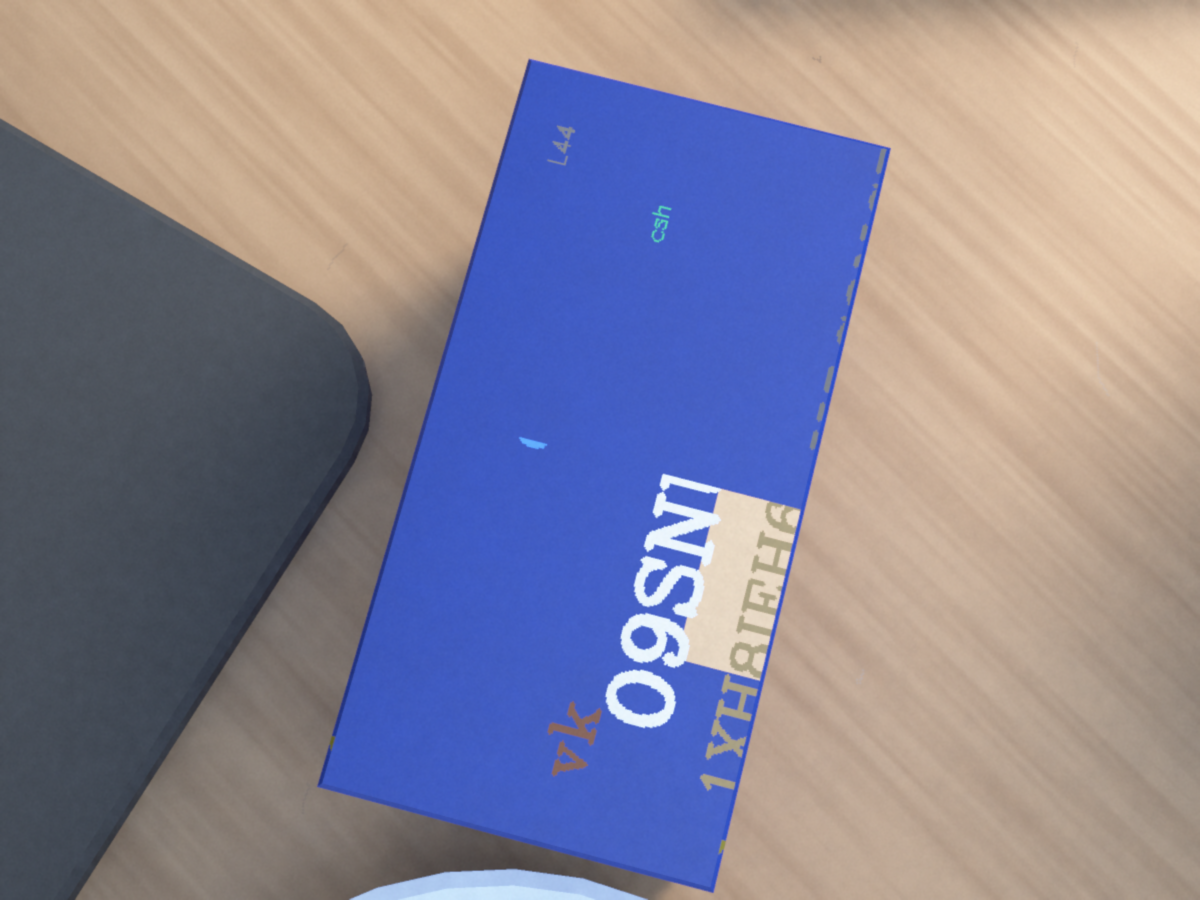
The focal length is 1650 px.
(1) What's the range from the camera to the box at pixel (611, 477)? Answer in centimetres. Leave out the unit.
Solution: 28.4
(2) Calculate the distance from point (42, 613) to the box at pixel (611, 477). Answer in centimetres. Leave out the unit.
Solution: 14.0
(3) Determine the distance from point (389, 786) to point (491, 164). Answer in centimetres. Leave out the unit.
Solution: 16.4
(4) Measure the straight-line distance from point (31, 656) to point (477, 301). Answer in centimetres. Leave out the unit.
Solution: 13.3
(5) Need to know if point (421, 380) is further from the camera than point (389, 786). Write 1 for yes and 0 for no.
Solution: 1
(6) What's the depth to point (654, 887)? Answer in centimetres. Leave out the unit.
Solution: 34.9
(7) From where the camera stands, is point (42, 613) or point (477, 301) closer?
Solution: point (477, 301)
